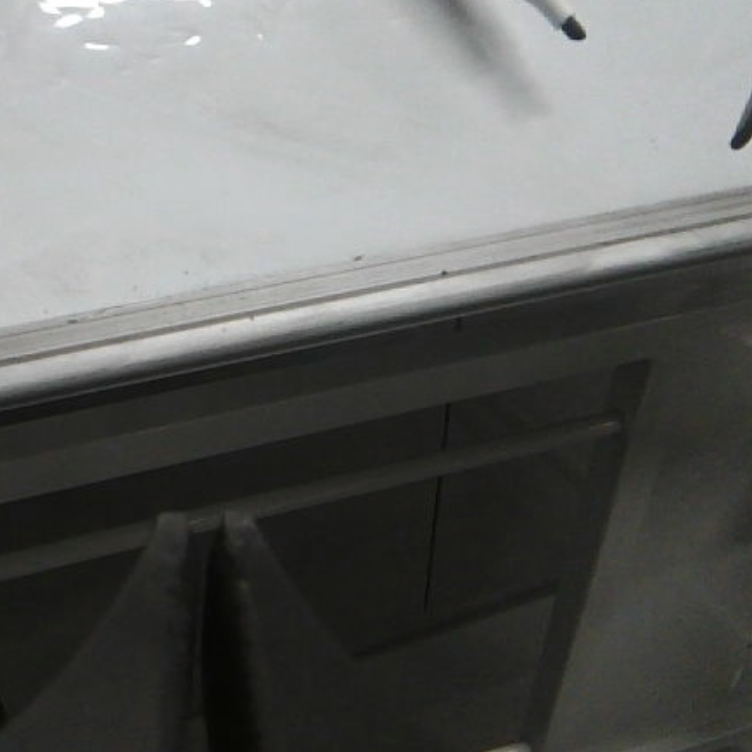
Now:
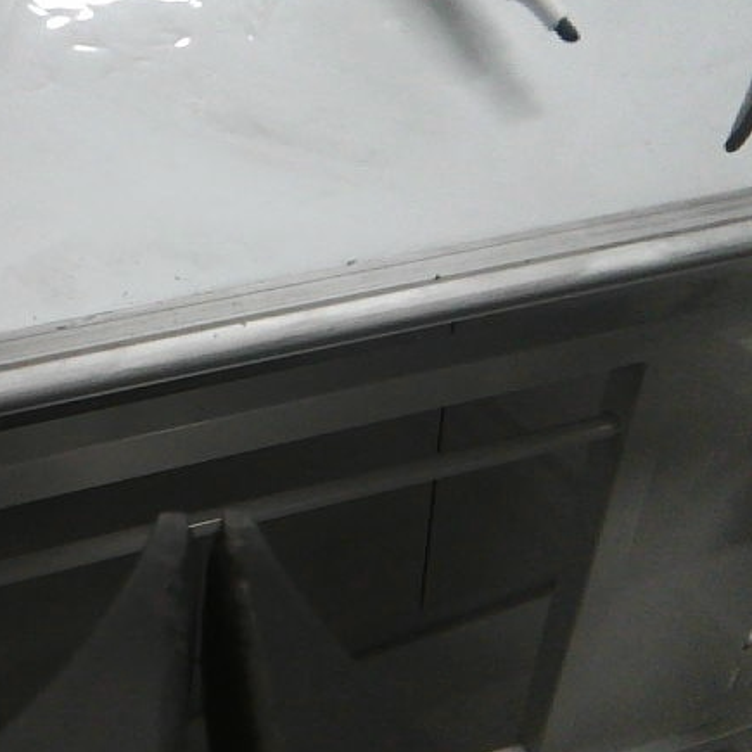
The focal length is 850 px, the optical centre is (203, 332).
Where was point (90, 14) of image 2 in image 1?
[102, 13]
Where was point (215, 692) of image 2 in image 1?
on the gripper
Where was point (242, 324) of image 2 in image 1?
[251, 318]
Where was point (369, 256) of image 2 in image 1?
[376, 252]
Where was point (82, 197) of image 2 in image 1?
[92, 193]
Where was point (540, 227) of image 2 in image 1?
[545, 224]
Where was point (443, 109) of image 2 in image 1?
[450, 107]
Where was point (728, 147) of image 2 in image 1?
[733, 145]
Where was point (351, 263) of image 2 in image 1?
[359, 259]
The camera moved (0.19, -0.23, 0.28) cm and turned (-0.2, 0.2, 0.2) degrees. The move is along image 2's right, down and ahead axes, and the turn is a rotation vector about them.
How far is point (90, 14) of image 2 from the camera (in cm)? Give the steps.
In image 1: (102, 13)
Lens distortion: small
With the camera's turn undone = (102, 13) rotated by (0.2, -0.2, -0.2) degrees = (98, 10)
Parallax in x = 98 - 90 = 8 px, too small to triangulate
Estimated depth: about 25.4 cm
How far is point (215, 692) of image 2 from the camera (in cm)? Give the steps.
In image 1: it moves with the camera, so can't triangulate
Estimated depth: about 9.7 cm
